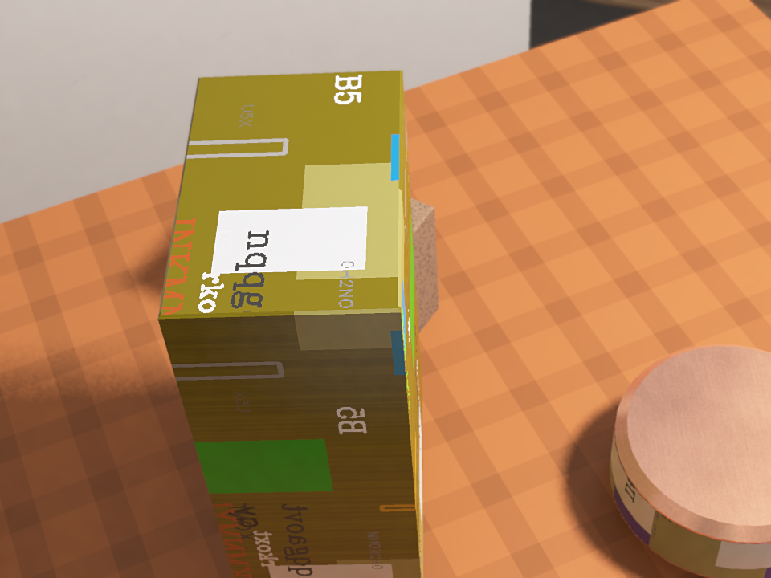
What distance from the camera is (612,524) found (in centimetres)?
48.1

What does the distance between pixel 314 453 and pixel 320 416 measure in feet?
0.062

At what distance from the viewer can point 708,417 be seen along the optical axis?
46.7 cm

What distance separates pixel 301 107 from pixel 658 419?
0.176 meters

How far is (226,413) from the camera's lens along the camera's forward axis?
0.374 metres

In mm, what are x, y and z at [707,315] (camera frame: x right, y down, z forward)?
(133, 11, 543)

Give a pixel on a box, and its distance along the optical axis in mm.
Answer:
[301, 323], 343 mm

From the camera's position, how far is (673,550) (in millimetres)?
458

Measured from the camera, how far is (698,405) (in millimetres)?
471

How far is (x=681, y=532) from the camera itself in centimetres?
44.7

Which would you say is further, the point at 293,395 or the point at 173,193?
the point at 173,193

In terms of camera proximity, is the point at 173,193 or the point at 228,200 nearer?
the point at 228,200

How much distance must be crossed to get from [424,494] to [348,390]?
0.141 metres

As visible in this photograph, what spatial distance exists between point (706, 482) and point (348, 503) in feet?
0.420

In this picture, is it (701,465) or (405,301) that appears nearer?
(405,301)

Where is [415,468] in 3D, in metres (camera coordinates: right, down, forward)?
(0.010, 0.058, 0.420)

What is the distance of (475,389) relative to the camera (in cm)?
52.5

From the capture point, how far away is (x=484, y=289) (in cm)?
56.0
